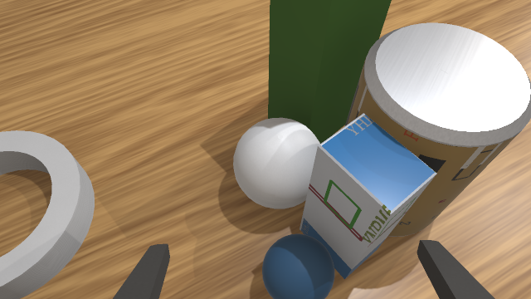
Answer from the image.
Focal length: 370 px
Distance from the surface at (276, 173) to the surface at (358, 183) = 6 cm
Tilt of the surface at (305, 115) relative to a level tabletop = 90 degrees
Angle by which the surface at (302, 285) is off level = 36 degrees
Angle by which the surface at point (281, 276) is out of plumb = 52 degrees
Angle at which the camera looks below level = 57 degrees
